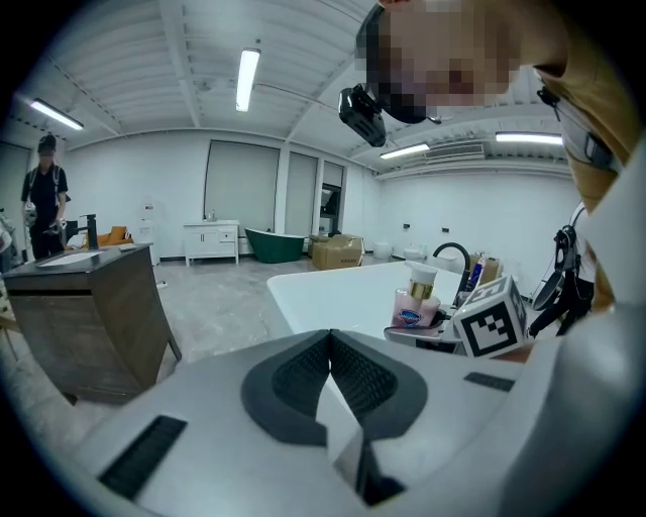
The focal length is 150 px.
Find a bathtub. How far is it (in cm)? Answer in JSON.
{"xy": [273, 248], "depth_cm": 284.3}
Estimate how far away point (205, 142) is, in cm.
220.7
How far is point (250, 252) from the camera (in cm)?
320.8
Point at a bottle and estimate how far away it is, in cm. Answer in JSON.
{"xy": [416, 307], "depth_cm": 19.8}
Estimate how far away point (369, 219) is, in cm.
470.6
